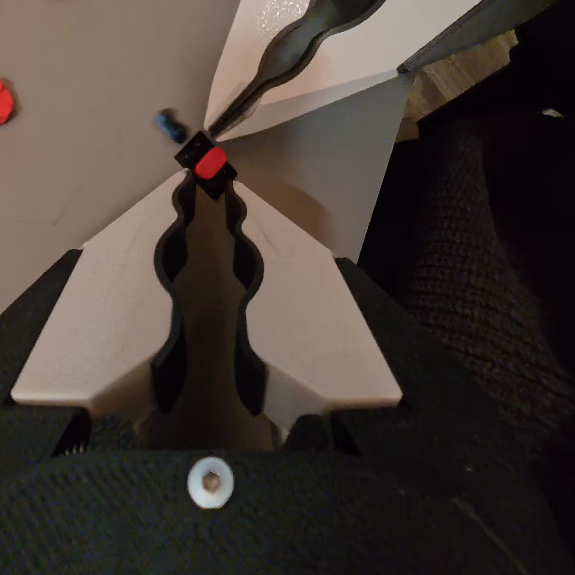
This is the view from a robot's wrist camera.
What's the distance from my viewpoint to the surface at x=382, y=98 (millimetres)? Maybe 228 millimetres.
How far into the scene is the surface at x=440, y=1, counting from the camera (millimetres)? Roughly 111 millimetres.
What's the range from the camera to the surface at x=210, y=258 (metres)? It's about 0.152 metres away.
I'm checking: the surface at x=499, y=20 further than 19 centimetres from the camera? no
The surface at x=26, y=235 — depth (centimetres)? 10.7 centimetres.
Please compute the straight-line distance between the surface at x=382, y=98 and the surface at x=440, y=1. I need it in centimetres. Around 12.2 centimetres.
